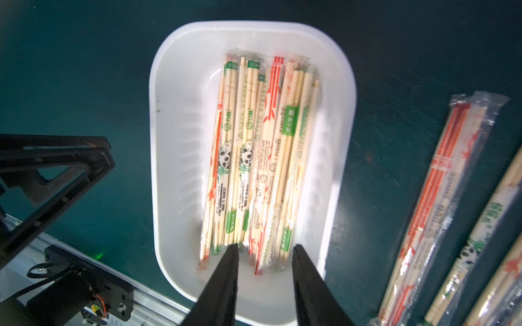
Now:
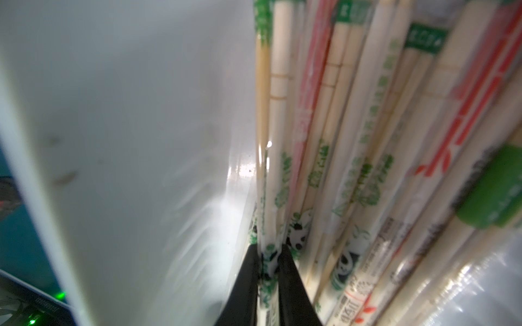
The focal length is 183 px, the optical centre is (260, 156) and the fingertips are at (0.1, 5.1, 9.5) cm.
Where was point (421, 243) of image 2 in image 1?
[275, 148]
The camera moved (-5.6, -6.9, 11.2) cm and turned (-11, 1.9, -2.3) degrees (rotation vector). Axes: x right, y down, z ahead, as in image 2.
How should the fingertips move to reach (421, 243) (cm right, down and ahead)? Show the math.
Match in image 1: (275, 148)
Lens distortion: small
With the camera's turn undone = (275, 148) rotated by (11, -1.9, 2.3) degrees = (270, 113)
Disparity in x = 270 − 421 = -151 px
Pixels from centre = 270 − 260 = 10 px
Depth = (focal length × move right − pixels from centre × move ahead) / disparity = (183 × (-5.6) − 10 × 11.2) / (-151) = (-1024.8 − 112) / (-151) = -1136.8 / (-151) = 7.5 cm
Right of the camera ≈ 6.6 cm
Down from the camera ≈ 3.3 cm
Offset = (right, down, depth) − fingertips = (6.6, 3.3, 7.5) − (0.1, 5.1, 9.5) = (6.5, -1.8, -2.0) cm
Between the fingers? no
